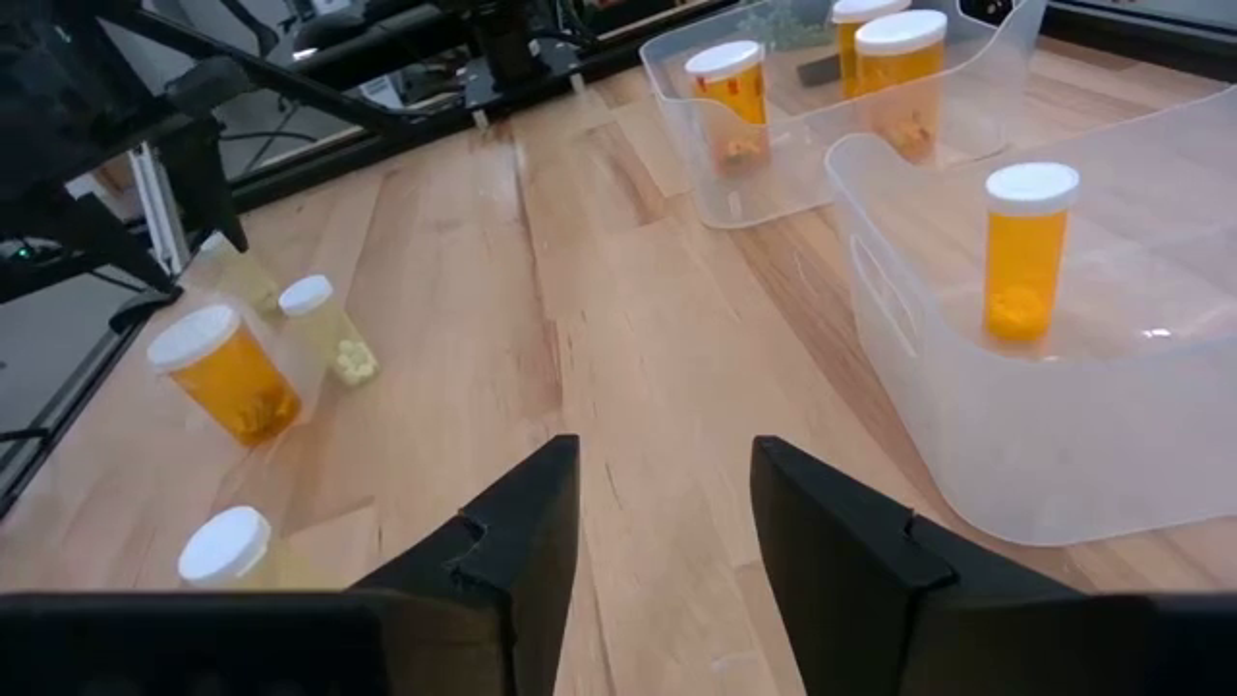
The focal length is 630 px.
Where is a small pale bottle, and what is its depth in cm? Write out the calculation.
Position in the image: (319, 321)
Opposite edges: (298, 283), (358, 384)
Size in the image = sqrt((358 - 298)^2 + (384 - 283)^2) = 117 px
Real size ≈ 6.4 cm
Depth = focal length * real size / size in the image = 630 * 6.4 / 117 = 34.5 cm
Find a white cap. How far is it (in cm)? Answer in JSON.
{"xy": [225, 550], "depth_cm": 19.3}
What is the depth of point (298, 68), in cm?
95.2
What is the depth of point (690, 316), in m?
0.313
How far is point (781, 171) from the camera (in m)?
0.337
